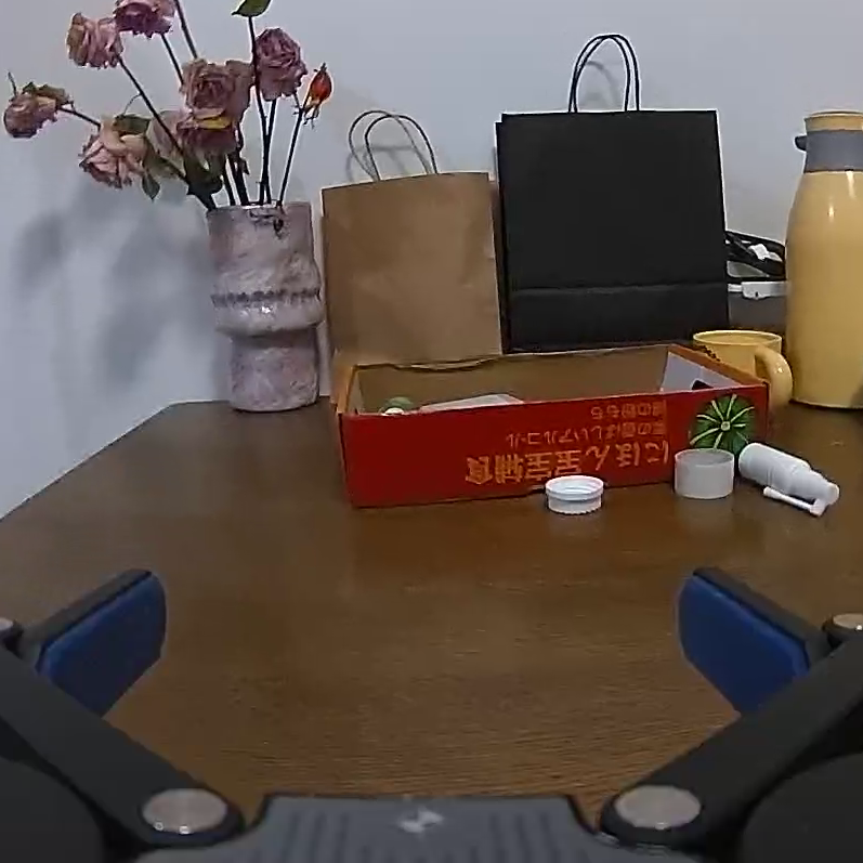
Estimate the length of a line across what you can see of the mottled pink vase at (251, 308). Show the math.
Real size ~ 12.3 cm
Opposite edges: (214, 311), (321, 304)
Size in the image = sqrt((321 - 214)**2 + (311 - 304)**2) = 107 px
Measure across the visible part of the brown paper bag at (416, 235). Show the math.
Real size ~ 20.6 cm
Opposite edges: (323, 241), (493, 231)
Size in the image = sqrt((493 - 323)**2 + (241 - 231)**2) = 170 px
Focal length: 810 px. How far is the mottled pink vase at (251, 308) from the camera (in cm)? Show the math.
Depth = focal length * real size / size in the image = 810 * 12.3 / 107 = 93.1 cm
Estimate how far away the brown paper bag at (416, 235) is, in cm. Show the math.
Depth = focal length * real size / size in the image = 810 * 20.6 / 170 = 98.2 cm
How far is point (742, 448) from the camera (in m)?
0.58
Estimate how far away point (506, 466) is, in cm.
57.8
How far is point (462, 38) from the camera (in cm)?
94.7
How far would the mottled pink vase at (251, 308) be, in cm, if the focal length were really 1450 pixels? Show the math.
Depth = focal length * real size / size in the image = 1450 * 12.3 / 107 = 166.7 cm
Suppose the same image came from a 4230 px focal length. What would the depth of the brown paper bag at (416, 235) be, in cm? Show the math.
Depth = focal length * real size / size in the image = 4230 * 20.6 / 170 = 512.6 cm
